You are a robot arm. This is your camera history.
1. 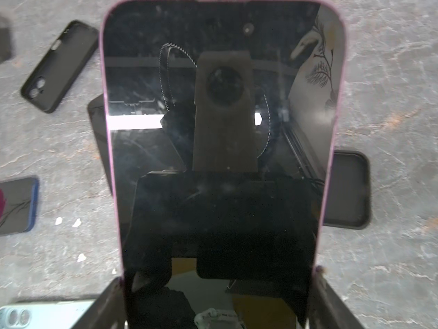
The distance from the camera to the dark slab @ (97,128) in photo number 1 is thirty-two centimetres.
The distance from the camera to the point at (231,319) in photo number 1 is nine centimetres.
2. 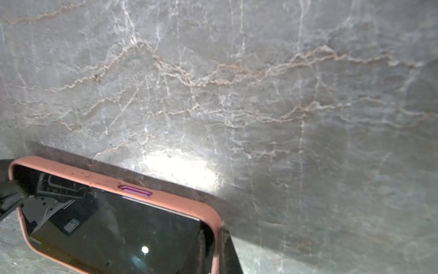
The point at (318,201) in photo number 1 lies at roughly eight centimetres from the camera.
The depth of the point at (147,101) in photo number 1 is seven centimetres.
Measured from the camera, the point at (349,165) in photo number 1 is twenty-five centimetres away.
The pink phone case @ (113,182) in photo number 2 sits eleven centimetres from the camera.
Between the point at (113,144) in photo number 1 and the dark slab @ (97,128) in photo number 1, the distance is twenty-nine centimetres.
